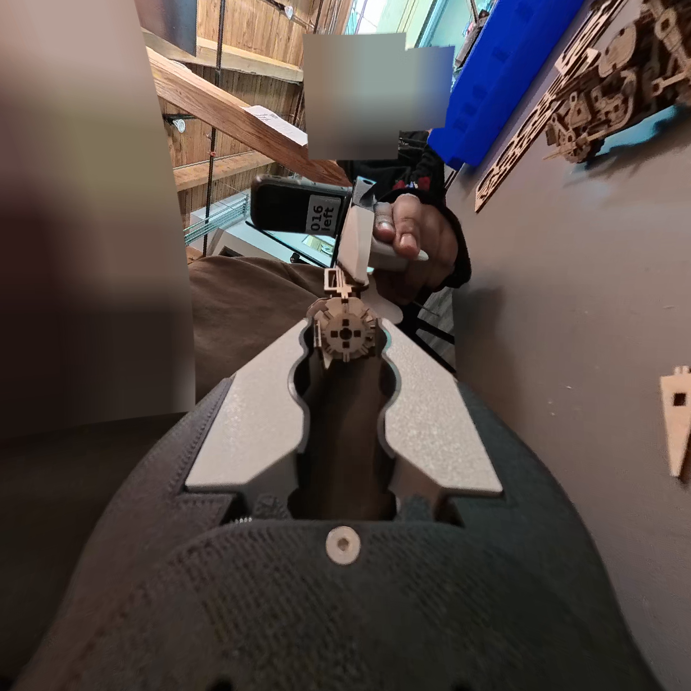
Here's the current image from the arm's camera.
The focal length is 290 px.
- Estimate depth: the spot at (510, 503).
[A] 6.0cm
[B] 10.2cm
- A
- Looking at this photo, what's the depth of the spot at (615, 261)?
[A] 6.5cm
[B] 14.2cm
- B
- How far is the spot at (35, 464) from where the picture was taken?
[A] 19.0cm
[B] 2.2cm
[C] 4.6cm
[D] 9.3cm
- A
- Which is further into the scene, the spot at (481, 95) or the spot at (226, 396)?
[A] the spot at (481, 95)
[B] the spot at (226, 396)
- A
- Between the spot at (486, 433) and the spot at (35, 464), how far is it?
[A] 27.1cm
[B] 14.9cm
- A
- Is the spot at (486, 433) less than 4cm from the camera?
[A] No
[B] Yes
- A
